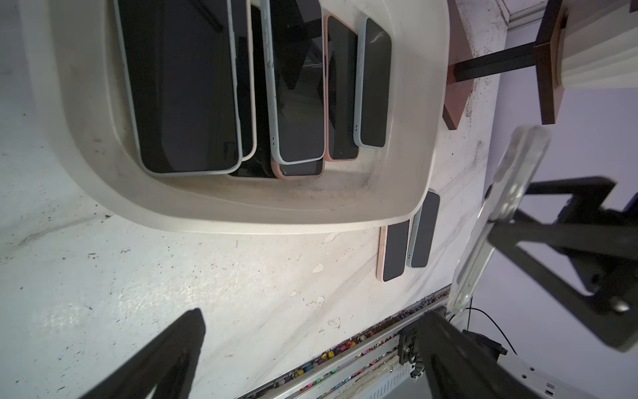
From where this photo was taken, how far away is point <352, 350>?
Options: 38 centimeters | 6 centimeters | 21 centimeters | 11 centimeters
38 centimeters
Range to point <467, 28>?
Options: 49 centimeters | 25 centimeters | 182 centimeters | 94 centimeters
49 centimeters
Along the viewing direction, how far away is point <383, 46>?
Options: 31 centimeters | 15 centimeters | 144 centimeters | 67 centimeters
31 centimeters
how far is it point <285, 42> to point <352, 350>
Options: 43 centimeters | 22 centimeters
43 centimeters
